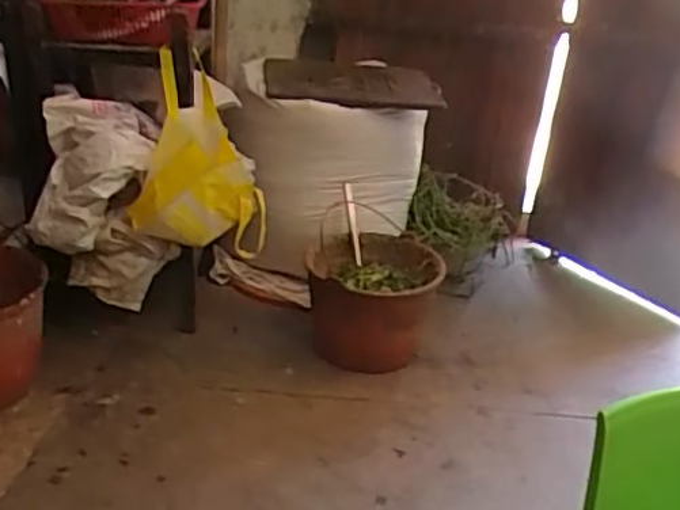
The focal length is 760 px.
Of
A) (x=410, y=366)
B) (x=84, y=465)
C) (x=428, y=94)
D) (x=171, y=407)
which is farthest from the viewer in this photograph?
(x=428, y=94)

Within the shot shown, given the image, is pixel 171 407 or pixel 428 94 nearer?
pixel 171 407

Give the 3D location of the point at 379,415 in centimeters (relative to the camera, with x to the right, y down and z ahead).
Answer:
(8.4, 34.6, 164.8)

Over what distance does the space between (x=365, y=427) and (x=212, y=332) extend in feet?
1.70

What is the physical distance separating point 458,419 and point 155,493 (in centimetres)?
65.7

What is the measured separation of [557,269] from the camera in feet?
7.83

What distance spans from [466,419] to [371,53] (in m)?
1.15

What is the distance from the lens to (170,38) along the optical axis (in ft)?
5.42

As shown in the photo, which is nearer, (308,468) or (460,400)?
(308,468)

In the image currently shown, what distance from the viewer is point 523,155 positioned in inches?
95.48

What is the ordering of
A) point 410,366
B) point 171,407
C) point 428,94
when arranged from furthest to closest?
point 428,94, point 410,366, point 171,407

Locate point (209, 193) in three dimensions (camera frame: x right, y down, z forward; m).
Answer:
(-0.283, -0.134, 1.646)

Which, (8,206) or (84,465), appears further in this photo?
(8,206)

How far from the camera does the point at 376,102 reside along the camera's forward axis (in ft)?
6.65

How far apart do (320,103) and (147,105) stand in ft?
1.54

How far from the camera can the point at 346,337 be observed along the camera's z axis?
175.0 centimetres

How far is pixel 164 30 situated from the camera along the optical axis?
164.7 cm

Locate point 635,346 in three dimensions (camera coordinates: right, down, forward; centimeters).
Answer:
(75.1, 23.3, 197.9)

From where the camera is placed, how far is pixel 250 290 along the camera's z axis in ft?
6.83

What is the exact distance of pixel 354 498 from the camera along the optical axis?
4.655ft

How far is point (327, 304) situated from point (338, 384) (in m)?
0.18

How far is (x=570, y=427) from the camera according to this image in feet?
5.45

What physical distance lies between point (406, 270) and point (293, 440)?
545 millimetres
